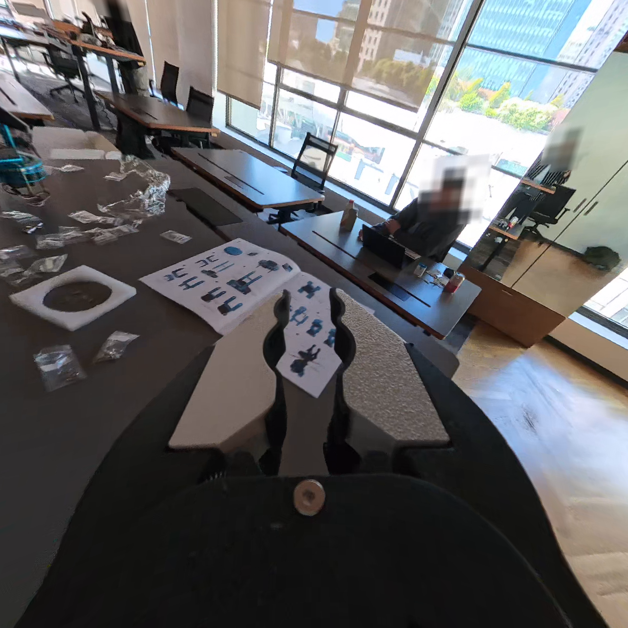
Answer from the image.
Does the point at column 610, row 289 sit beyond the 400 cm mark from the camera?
No
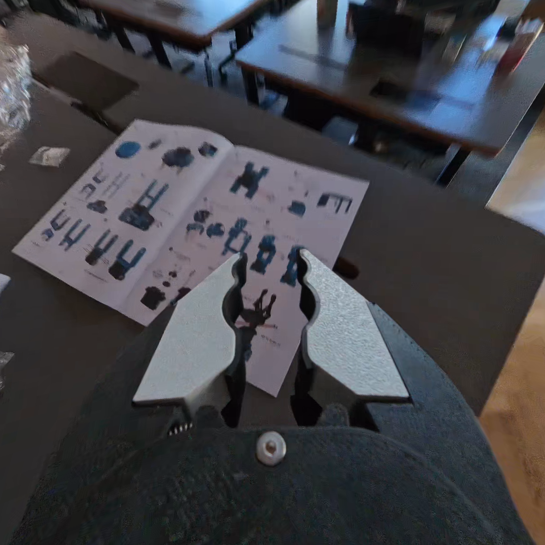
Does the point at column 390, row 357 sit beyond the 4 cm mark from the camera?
Yes
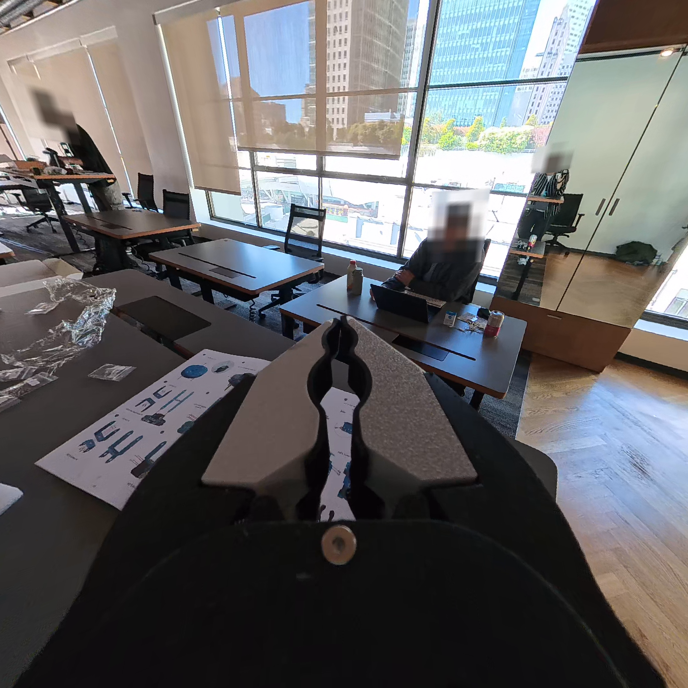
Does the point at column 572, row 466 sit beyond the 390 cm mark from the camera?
No
